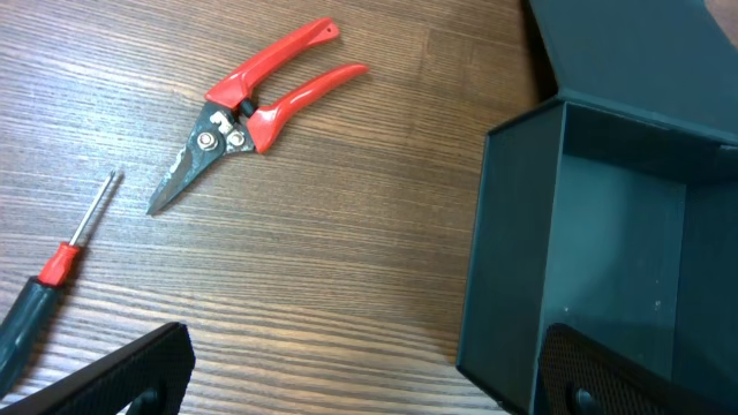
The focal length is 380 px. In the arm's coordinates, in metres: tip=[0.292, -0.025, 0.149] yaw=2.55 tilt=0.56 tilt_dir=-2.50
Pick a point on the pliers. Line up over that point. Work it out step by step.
Pliers: at (236, 127)
Spot straight below the gripper: (318, 273)
Gap right in the image ≈ -0.056 m
Gap up in the image ≈ 0.095 m
Image right, in the arm's axes = (cos(yaw), sin(yaw)) = (cos(2.55), sin(2.55)) = (-0.830, 0.558)
Image up, in the arm's axes = (-sin(yaw), cos(yaw)) = (-0.558, -0.830)
Move = gap right × image right + gap up × image up = -0.056 × (-0.830, 0.558) + 0.095 × (-0.558, -0.830) = (-0.007, -0.110) m
Target = tip + move = (0.292, -0.025) + (-0.007, -0.110) = (0.285, -0.135) m
Distance to move = √((-0.007)² + (-0.110)²) = 0.110 m
Already lined up (within 0.02 m)? 0.110 ≥ 0.02, so no
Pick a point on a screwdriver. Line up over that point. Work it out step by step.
Screwdriver: at (31, 310)
Spot straight below the gripper: (318, 273)
Gap right in the image ≈ -0.161 m
Gap up in the image ≈ -0.018 m
Image right, in the arm's axes = (cos(yaw), sin(yaw)) = (cos(2.55), sin(2.55)) = (-0.830, 0.558)
Image up, in the arm's axes = (-sin(yaw), cos(yaw)) = (-0.558, -0.830)
Move = gap right × image right + gap up × image up = -0.161 × (-0.830, 0.558) + (-0.018) × (-0.558, -0.830) = (0.144, -0.075) m
Target = tip + move = (0.292, -0.025) + (0.144, -0.075) = (0.436, -0.100) m
Distance to move = √(0.144² + (-0.075)²) = 0.162 m
Already lined up (within 0.02 m)? 0.162 ≥ 0.02, so no
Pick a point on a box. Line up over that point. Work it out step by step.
Box: at (605, 243)
Spot straight below the gripper: (318, 273)
Gap right in the image ≈ 0.233 m
Gap up in the image ≈ 0.022 m
Image right, in the arm's axes = (cos(yaw), sin(yaw)) = (cos(2.55), sin(2.55)) = (-0.830, 0.558)
Image up, in the arm's axes = (-sin(yaw), cos(yaw)) = (-0.558, -0.830)
Move = gap right × image right + gap up × image up = 0.233 × (-0.830, 0.558) + 0.022 × (-0.558, -0.830) = (-0.206, 0.112) m
Target = tip + move = (0.292, -0.025) + (-0.206, 0.112) = (0.086, 0.087) m
Distance to move = √((-0.206)² + 0.112²) = 0.234 m
Already lined up (within 0.02 m)? 0.234 ≥ 0.02, so no
